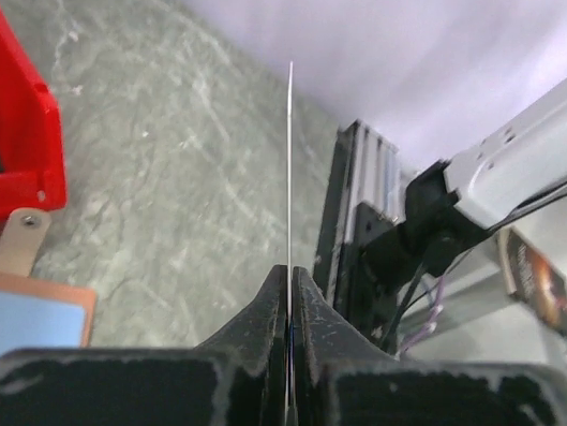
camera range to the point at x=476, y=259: 79 cm.
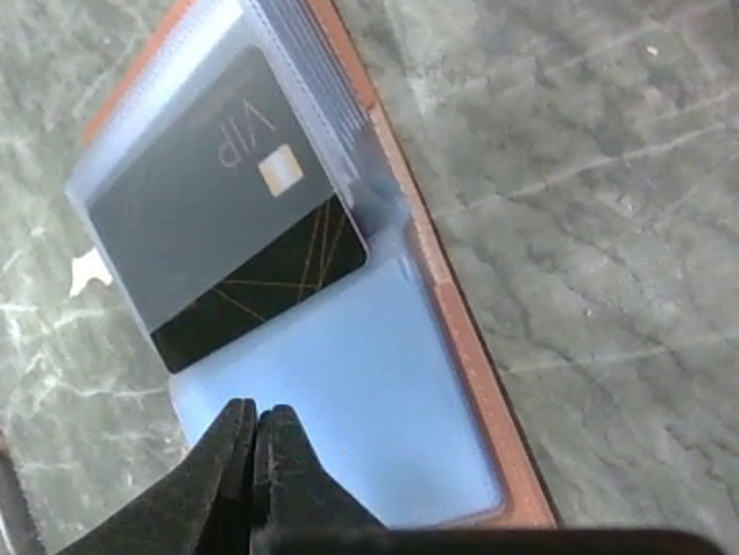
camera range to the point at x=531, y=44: 16 cm.
